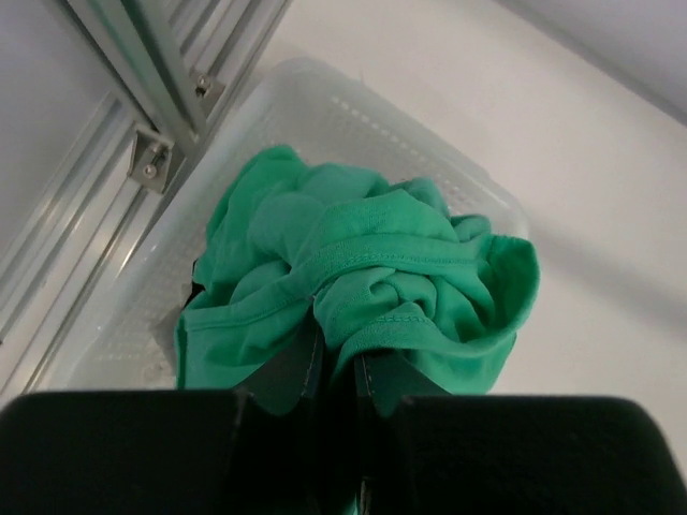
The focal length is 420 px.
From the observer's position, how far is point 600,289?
0.50m

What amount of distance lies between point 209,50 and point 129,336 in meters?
0.28

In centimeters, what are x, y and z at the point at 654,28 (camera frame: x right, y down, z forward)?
(34.3, -26.2, 46.4)

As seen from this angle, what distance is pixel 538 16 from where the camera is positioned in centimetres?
50.9

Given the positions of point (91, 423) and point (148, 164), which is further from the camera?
point (148, 164)

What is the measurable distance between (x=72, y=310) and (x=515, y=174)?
0.48 meters

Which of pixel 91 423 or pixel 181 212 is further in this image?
pixel 181 212

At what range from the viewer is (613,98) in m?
0.52

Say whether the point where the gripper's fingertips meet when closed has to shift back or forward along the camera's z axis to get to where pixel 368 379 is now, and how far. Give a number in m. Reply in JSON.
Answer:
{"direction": "back", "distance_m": 0.068}

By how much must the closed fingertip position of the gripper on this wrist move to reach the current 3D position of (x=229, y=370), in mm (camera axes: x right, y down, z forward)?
(-41, 21, 2)

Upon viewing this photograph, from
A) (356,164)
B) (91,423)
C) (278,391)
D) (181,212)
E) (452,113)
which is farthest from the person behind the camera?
(452,113)

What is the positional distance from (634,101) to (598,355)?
322 mm

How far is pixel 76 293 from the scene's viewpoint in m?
0.39

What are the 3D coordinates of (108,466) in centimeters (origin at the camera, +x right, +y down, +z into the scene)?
(-1.7, 1.5, 3.0)

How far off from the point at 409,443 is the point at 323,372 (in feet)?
0.20

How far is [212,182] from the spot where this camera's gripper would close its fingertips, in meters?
0.23

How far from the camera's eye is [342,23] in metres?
0.47

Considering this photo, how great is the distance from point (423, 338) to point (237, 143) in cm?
28.0

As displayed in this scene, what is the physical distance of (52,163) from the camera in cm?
39.2

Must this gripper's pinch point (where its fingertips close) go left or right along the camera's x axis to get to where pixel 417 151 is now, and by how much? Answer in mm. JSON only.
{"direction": "right", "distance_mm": 65}

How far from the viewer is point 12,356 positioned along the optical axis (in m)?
0.38

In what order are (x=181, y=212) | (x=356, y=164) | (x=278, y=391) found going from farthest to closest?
1. (x=356, y=164)
2. (x=181, y=212)
3. (x=278, y=391)

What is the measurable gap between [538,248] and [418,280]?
0.42m

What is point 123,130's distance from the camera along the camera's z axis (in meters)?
0.41

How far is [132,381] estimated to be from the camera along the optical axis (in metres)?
0.36

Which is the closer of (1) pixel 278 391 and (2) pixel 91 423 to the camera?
(2) pixel 91 423

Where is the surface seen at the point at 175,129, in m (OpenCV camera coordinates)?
(-0.139, -0.110, 0.341)
